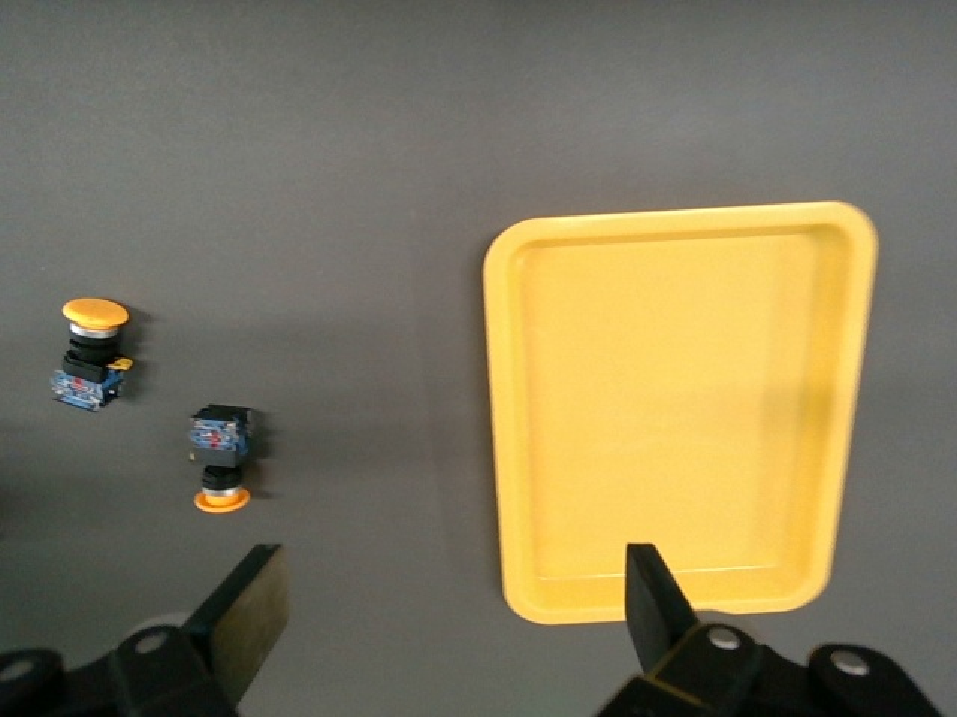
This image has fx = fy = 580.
**Question:** Hey, how wide's the yellow tray?
**Answer:** Approx. 10.6 in

